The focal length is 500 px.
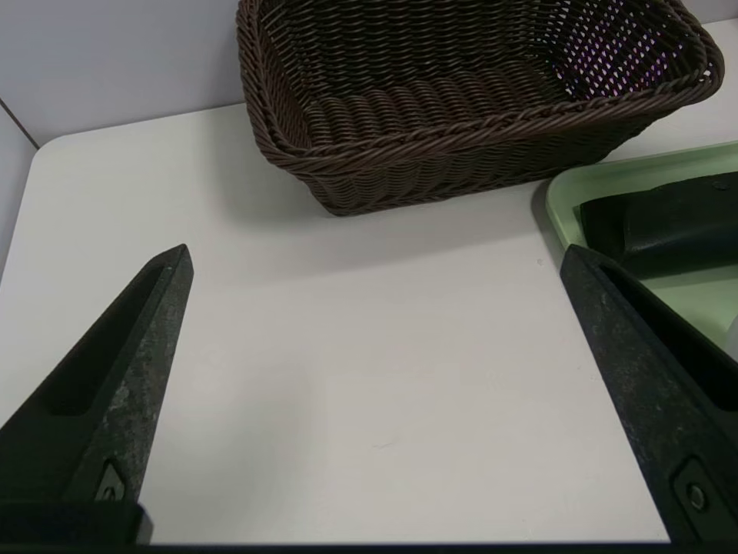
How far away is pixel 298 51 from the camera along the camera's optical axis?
16.49 inches

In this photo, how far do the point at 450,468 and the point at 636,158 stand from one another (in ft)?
0.906

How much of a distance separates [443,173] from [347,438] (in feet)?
0.628

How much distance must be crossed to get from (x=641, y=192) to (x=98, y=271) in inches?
16.17

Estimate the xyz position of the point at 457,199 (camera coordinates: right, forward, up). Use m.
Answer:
(0.069, 0.398, 0.061)

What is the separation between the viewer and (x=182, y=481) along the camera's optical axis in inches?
11.59

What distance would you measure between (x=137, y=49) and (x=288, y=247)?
220 millimetres

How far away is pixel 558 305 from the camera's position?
346mm

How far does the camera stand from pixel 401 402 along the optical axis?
316 millimetres

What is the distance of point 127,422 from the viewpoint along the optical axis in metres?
0.079

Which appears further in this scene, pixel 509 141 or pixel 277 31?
pixel 277 31

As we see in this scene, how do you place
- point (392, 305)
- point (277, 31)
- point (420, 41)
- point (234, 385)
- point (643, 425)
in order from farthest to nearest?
1. point (420, 41)
2. point (277, 31)
3. point (392, 305)
4. point (234, 385)
5. point (643, 425)

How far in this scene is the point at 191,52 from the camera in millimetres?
419

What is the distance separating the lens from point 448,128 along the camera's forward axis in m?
0.299

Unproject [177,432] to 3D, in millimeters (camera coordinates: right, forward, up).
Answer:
(-123, 310, -99)

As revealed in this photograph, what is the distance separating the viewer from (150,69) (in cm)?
42.4

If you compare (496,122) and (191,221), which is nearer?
(496,122)

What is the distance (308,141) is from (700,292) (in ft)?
1.009

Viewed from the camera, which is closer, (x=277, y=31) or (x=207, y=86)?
(x=277, y=31)

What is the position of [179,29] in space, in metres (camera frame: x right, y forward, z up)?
(-0.159, 0.401, 0.207)

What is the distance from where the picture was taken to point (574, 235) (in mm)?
370

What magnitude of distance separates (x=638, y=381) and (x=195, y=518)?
0.272 meters

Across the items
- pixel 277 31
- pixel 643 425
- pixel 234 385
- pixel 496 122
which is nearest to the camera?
pixel 643 425
